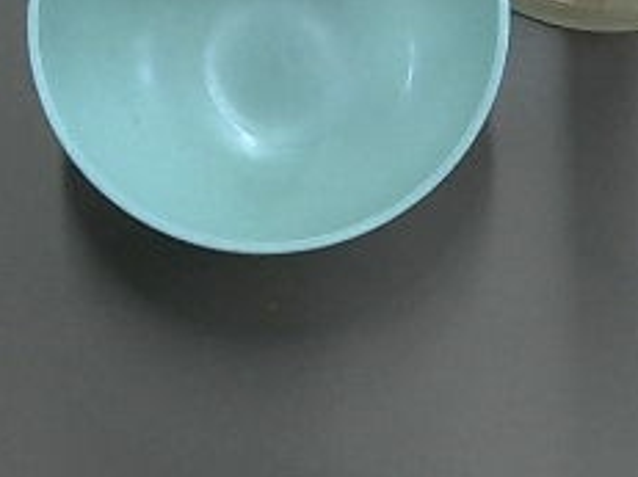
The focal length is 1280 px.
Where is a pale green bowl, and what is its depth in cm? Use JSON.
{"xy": [274, 1], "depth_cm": 41.1}
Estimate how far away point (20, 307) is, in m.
0.402
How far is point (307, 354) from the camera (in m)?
0.401
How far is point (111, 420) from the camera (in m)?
0.396
